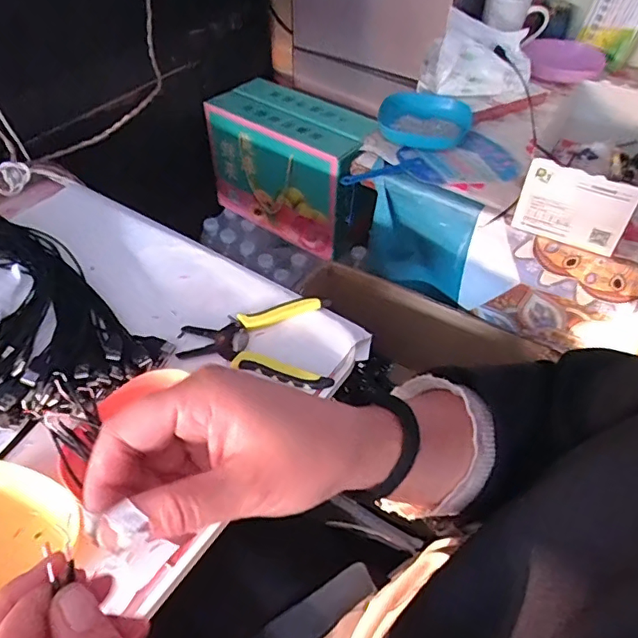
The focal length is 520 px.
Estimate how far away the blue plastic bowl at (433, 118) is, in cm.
80.3
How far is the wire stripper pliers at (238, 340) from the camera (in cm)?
54.7
